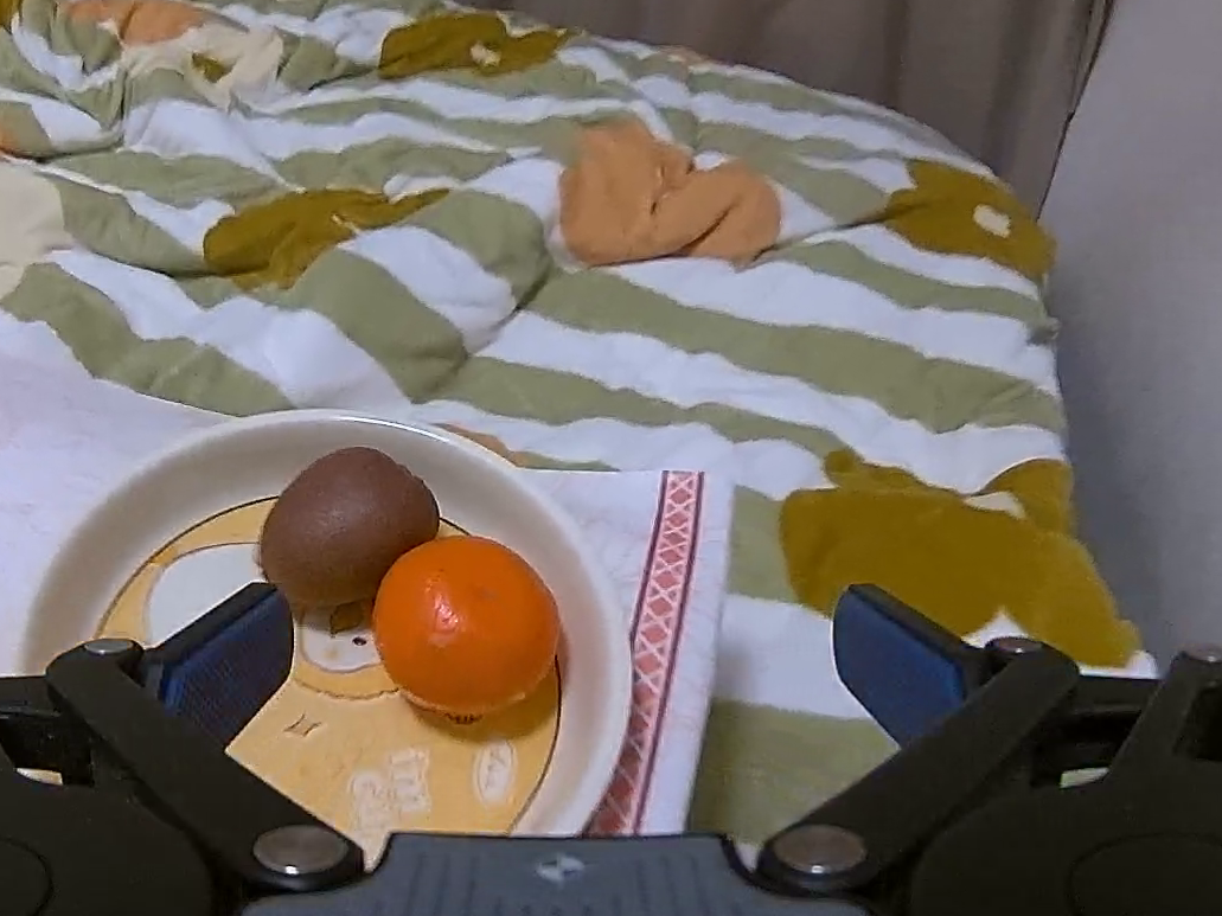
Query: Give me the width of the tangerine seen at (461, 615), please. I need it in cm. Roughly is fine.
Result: 6
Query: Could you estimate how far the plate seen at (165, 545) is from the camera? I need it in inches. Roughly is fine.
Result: 12
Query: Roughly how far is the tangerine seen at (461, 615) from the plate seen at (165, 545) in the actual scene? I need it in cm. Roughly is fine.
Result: 13
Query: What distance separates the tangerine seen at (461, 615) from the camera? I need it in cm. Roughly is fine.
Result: 25
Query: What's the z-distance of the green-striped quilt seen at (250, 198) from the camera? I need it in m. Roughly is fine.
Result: 0.79
